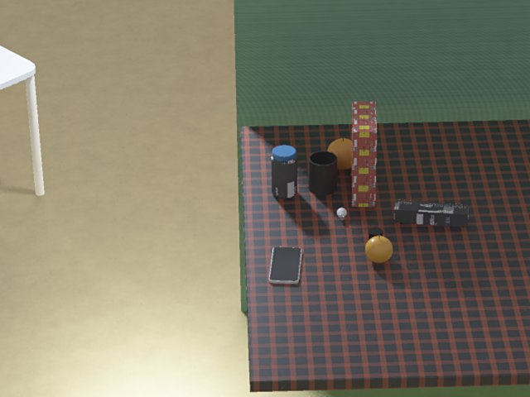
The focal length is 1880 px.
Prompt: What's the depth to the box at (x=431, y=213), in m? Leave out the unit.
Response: 4.62

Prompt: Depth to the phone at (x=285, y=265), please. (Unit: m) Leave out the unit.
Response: 4.48

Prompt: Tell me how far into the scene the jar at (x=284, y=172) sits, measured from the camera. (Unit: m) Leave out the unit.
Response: 4.70

